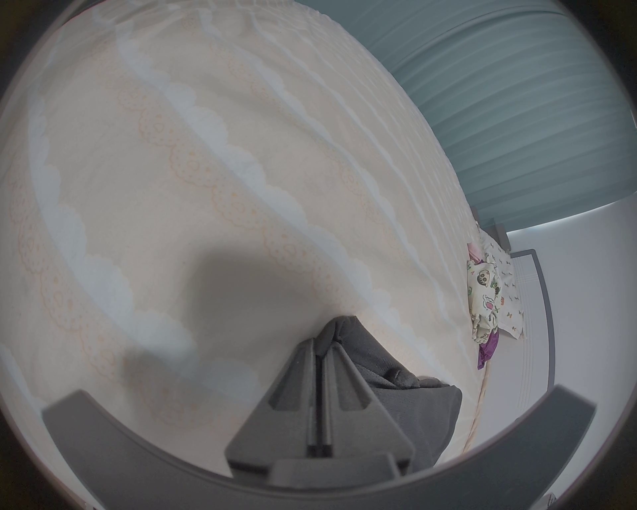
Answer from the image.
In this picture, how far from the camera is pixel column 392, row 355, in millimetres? Roughly 112 mm.
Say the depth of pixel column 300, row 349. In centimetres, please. Roughly 7.4 cm.
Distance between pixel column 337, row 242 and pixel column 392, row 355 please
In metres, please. Roughly 0.095 m.
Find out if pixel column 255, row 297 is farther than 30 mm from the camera Yes.
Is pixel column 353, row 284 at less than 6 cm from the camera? No.
